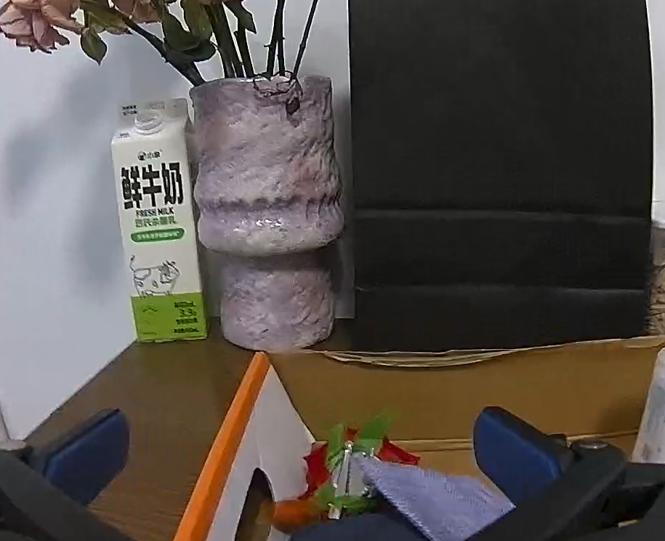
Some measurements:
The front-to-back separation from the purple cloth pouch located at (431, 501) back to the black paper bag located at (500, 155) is 19.3 centimetres.
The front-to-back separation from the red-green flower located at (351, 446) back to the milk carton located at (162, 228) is 22.4 centimetres.
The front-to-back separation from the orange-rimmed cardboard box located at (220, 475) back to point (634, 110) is 17.2 centimetres.
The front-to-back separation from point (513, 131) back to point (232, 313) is 8.5 centimetres.
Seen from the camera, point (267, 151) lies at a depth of 43.0 centimetres.
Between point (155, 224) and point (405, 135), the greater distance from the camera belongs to point (155, 224).
